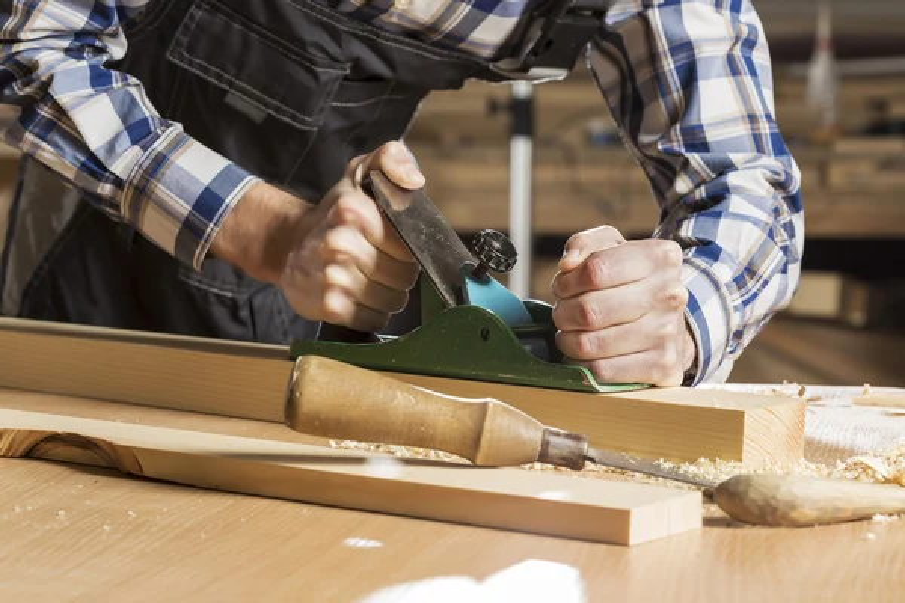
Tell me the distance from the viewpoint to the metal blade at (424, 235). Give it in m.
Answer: 1.18 meters.
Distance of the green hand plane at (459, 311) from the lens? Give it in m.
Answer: 1.16 meters.
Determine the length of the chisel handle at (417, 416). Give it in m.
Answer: 0.16 meters.
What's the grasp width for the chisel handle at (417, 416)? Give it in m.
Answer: 0.03 meters.
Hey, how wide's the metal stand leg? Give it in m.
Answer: 0.03 meters.
